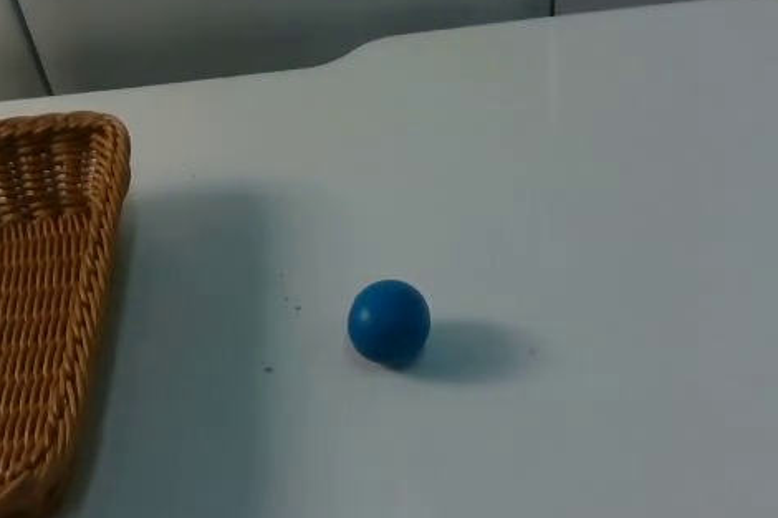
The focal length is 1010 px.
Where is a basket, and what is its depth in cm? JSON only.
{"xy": [108, 225], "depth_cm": 57.2}
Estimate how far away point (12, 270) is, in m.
0.632
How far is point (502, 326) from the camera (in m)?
0.541
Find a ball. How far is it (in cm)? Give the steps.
Pixel: (389, 323)
Opposite edges: (375, 363), (402, 281)
Apparent size = √((402 − 375)² + (363 − 281)²) = 86 px
True size ≈ 4.4 cm
Distance = focal length × true size / apparent size = 1010 × 4.4 / 86 = 51.7 cm
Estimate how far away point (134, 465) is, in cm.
52.3
